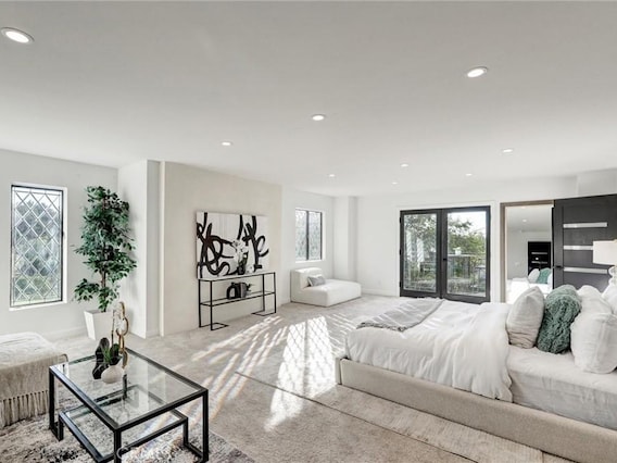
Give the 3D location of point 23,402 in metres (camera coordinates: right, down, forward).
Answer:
(-2.15, 1.29, 2.34)

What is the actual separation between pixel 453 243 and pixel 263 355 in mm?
4933

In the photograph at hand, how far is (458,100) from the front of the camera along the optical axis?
2473 millimetres

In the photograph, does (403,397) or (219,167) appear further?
(219,167)

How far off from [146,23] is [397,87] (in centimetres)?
156

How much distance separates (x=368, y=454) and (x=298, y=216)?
5535mm

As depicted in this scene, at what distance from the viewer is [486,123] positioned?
2964 mm

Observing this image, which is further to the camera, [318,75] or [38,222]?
[38,222]

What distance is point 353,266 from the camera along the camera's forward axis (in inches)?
318

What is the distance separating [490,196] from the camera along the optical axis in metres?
6.42

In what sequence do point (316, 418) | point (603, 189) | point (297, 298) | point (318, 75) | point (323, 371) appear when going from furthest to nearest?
point (297, 298) → point (603, 189) → point (323, 371) → point (316, 418) → point (318, 75)

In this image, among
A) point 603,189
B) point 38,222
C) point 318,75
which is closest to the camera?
point 318,75

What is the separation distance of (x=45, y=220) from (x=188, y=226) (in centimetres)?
183

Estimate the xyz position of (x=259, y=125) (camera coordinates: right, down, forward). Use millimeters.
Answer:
(-459, -972, 2952)

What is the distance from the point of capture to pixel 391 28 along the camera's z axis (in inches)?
63.6

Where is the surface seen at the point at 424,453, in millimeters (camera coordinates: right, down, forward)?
(734, 1418, 2095)

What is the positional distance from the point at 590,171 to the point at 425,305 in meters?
3.75

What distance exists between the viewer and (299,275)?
6.72m

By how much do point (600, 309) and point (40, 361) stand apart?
4197 mm

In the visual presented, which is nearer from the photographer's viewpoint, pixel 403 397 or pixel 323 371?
pixel 403 397

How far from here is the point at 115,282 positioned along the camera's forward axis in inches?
183

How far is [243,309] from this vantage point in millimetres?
5547

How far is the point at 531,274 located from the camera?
7941 millimetres
